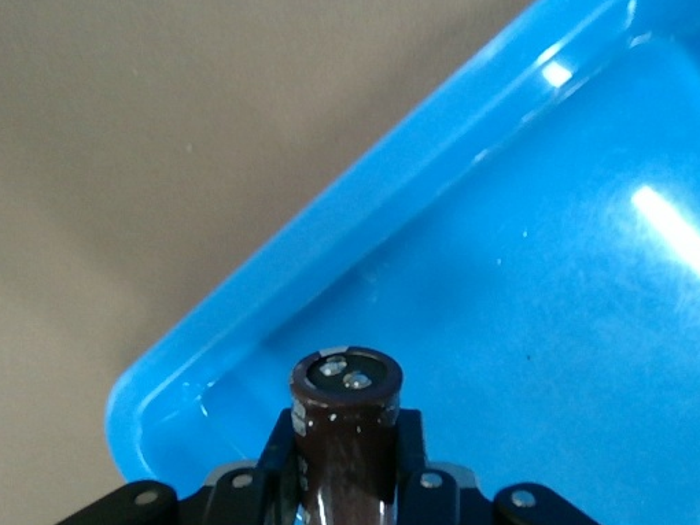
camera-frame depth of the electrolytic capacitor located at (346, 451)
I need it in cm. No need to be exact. I'd estimate 13 cm.
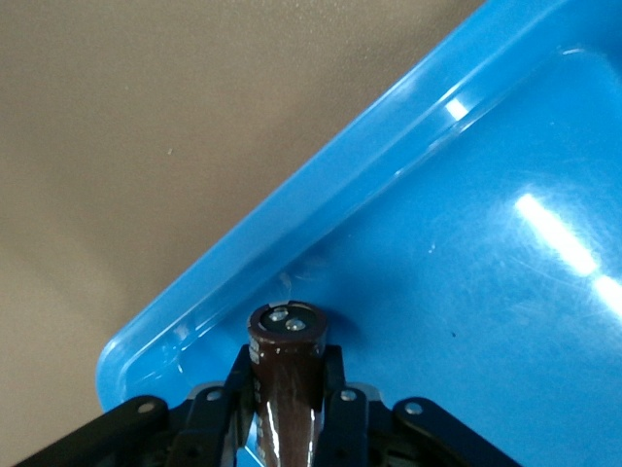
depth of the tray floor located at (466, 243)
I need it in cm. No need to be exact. I'd estimate 14 cm.
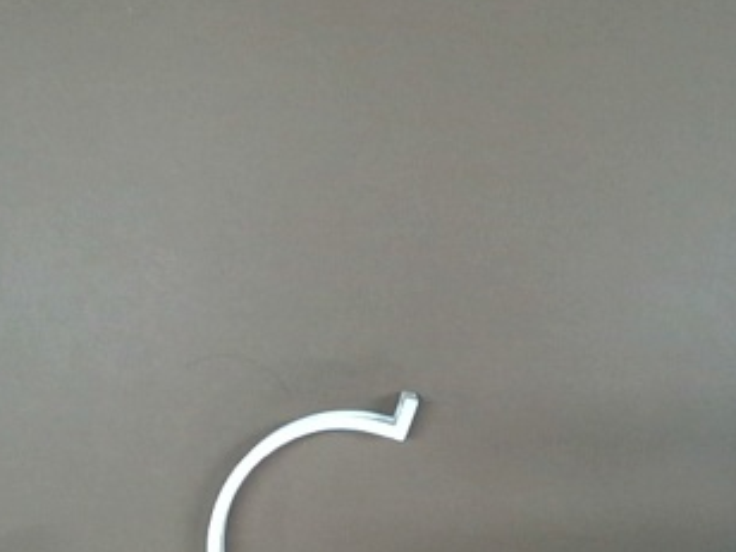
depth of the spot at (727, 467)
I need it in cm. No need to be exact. I'd estimate 56 cm.
